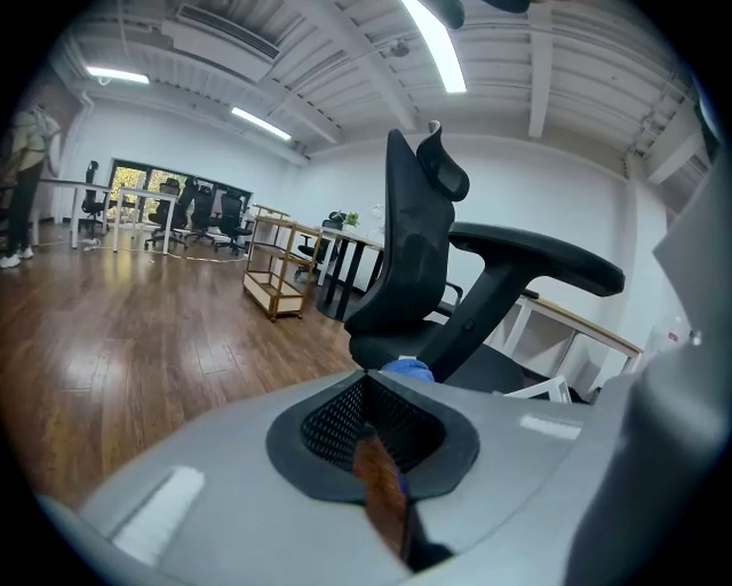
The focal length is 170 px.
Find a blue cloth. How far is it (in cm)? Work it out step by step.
Position in the image: (406, 370)
Endpoints: (389, 362), (432, 372)
Span in pixels = √((432 − 389)² + (372 − 362)²) = 44 px
Actual span ≈ 5.8 cm
Distance from the camera = focal length × actual span / span in pixels = 170 × 5.8 / 44 = 22.4 cm
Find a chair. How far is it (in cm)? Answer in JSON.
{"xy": [418, 247], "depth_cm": 53.4}
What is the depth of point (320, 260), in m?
2.672
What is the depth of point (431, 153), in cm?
45.6
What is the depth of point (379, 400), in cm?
9.3
